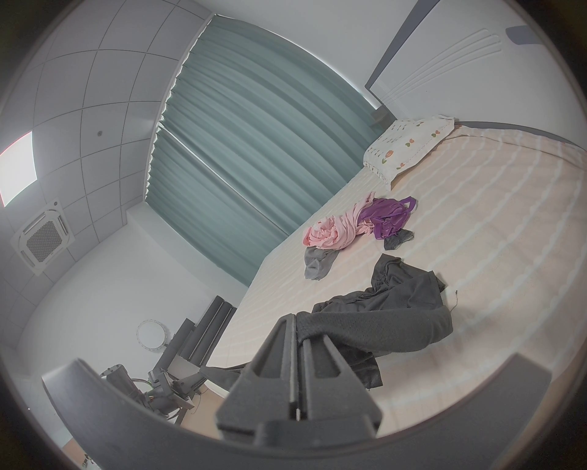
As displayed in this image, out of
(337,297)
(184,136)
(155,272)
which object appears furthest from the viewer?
(155,272)

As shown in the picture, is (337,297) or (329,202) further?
(329,202)

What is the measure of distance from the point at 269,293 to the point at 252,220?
4.333ft

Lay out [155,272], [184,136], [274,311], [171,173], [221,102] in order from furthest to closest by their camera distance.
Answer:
[155,272] > [171,173] > [184,136] > [221,102] > [274,311]

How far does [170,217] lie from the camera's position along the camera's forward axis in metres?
2.496

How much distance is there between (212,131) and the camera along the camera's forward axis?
1546mm

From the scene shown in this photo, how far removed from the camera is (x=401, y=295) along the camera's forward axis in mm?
271

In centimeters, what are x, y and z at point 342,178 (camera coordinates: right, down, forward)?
(52.5, -59.6, 157.5)

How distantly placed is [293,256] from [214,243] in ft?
6.427

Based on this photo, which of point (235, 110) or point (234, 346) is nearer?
point (234, 346)

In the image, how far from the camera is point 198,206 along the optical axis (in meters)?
2.189

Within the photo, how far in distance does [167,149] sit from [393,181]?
2.764 m

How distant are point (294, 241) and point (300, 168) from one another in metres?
0.809

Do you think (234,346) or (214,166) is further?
(214,166)

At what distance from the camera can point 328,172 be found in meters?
1.572

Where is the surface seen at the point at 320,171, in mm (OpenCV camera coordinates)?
(292, -668, 1584)

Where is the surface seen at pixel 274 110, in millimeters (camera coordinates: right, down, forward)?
(-191, -1249, 1338)

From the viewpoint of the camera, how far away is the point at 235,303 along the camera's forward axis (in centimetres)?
269.1

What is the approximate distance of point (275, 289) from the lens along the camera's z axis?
939 mm

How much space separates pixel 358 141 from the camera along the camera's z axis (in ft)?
4.428

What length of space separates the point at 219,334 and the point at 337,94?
3488 mm

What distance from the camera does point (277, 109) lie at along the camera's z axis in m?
1.326

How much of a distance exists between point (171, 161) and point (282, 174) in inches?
69.08
